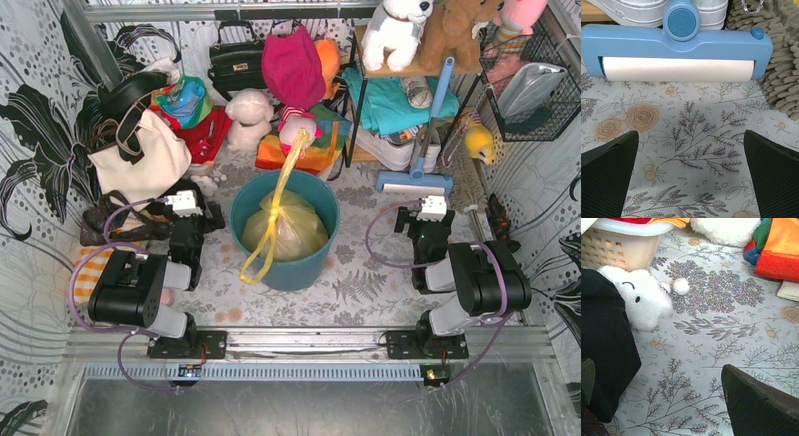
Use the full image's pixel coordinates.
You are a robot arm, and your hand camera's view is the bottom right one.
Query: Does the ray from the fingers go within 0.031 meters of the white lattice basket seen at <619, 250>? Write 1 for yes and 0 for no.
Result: 0
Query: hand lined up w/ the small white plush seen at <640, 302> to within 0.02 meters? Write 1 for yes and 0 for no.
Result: 0
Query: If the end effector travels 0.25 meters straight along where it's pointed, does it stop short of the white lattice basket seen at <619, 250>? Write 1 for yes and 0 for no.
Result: 0
